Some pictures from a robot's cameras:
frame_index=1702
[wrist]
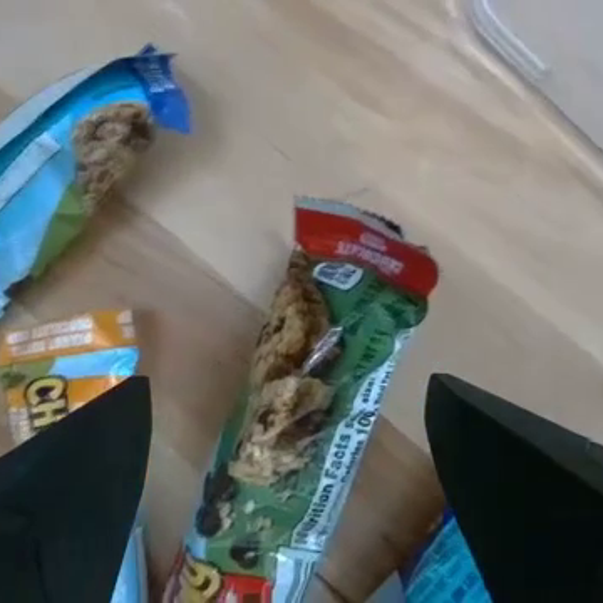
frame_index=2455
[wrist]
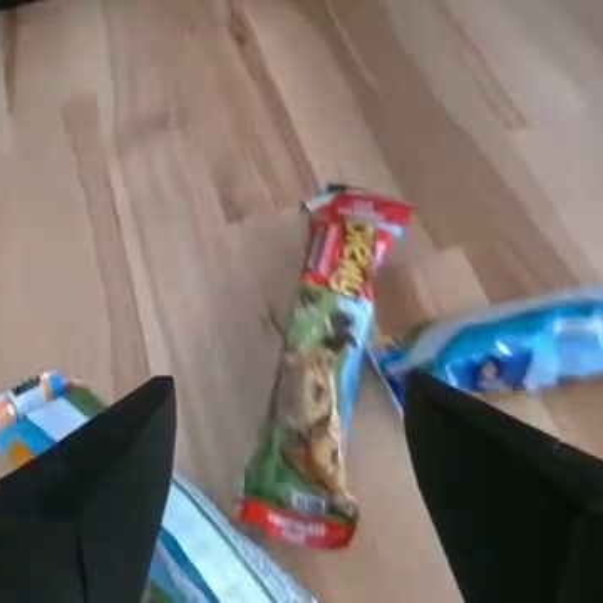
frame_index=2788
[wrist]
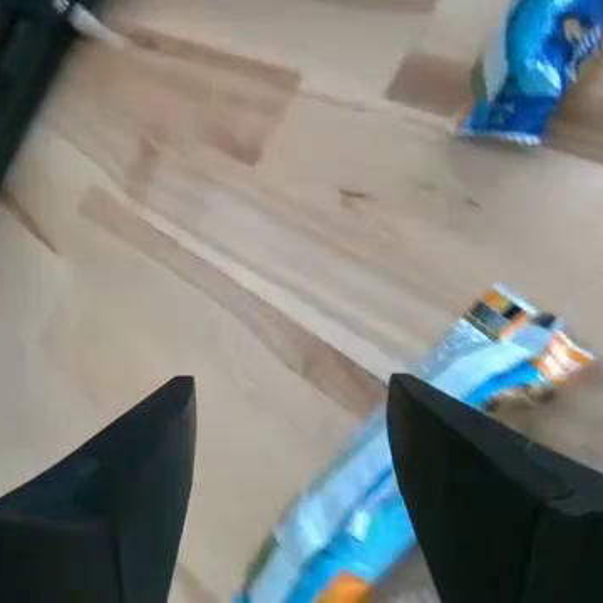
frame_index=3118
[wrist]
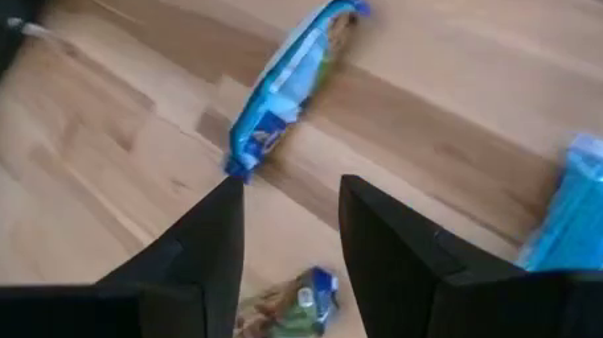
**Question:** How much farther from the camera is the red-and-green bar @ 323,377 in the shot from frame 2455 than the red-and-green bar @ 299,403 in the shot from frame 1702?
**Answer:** 2.3 inches

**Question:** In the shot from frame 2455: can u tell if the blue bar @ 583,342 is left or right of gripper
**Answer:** right

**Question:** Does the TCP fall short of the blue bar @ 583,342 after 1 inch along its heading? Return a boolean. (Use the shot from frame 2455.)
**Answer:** true

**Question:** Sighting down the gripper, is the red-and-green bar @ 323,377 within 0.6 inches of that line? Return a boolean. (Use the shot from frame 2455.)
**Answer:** false

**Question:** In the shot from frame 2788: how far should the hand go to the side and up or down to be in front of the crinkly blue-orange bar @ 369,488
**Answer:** 1.1 inches to the right, then 1.9 inches down

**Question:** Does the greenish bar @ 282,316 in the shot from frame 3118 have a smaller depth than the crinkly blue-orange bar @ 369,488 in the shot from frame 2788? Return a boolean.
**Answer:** false

